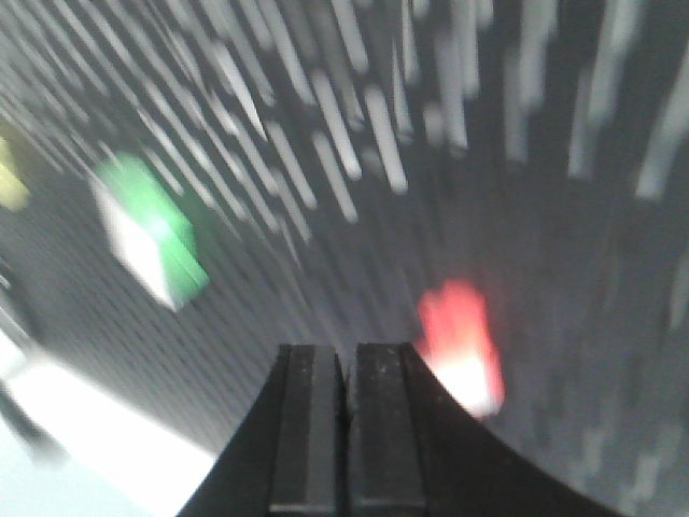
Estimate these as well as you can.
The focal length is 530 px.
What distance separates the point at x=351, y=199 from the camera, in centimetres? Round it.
Depth: 19 cm.
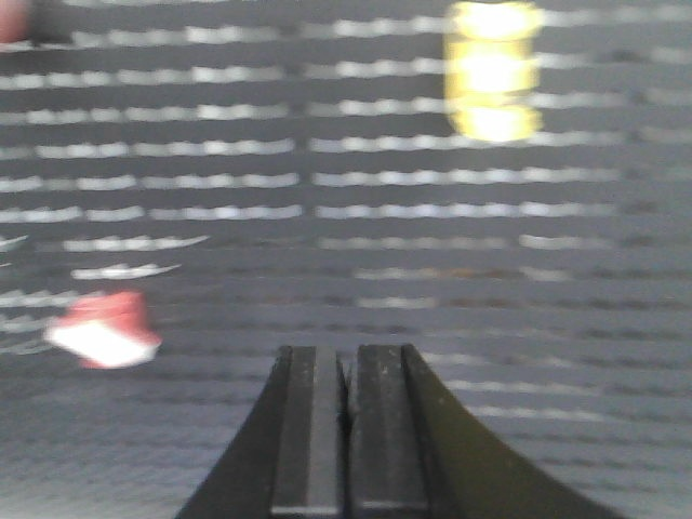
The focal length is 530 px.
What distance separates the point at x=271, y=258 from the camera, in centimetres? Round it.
Depth: 27 cm.
